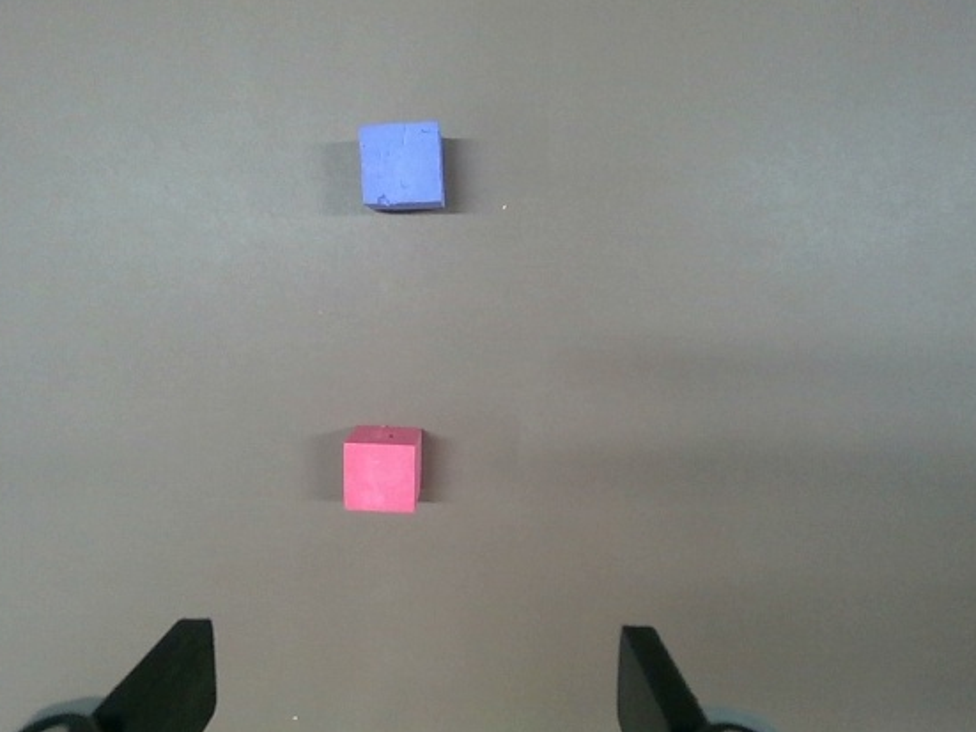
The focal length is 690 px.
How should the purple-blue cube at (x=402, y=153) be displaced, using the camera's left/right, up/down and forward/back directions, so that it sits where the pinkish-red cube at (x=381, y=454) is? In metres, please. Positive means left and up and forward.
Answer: (0.021, -0.231, 0.047)
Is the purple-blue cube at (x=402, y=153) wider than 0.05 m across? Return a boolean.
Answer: true
